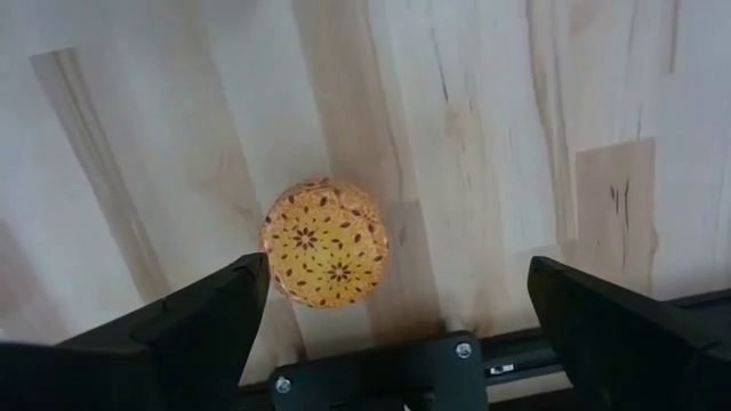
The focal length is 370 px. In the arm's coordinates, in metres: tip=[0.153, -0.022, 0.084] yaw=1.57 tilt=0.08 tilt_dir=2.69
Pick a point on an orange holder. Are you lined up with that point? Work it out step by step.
Orange holder: pixel (326, 242)
Going straight down, the gripper lands at: (377, 188)
Offset right in the picture ≈ -0.026 m
Offset up in the picture ≈ -0.016 m
Picture right, in the arm's axes = (cos(yaw), sin(yaw)) = (cos(1.57), sin(1.57)) = (0.001, 1.000)
Picture up, in the arm's axes = (-sin(yaw), cos(yaw)) = (-1.000, 0.001)
Move = offset right × picture right + offset up × picture up = -0.026 × (0.001, 1.000) + (-0.016) × (-1.000, 0.001) = (0.016, -0.026) m
Goal = tip + move = (0.153, -0.022) + (0.016, -0.026) = (0.169, -0.048) m
Distance to move = √(0.016² + (-0.026)²) = 0.031 m
Lined up (within 0.02 m)? 0.031 ≥ 0.02, so no
